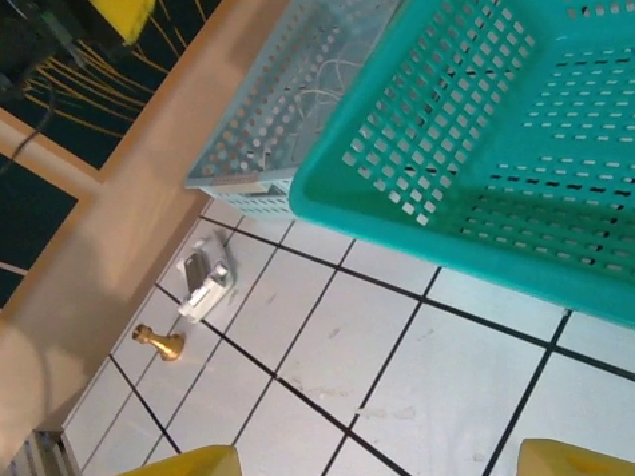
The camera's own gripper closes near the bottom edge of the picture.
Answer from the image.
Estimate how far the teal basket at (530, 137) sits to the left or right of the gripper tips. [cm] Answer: 11.1 cm right
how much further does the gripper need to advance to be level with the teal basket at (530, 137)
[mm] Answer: about 300 mm
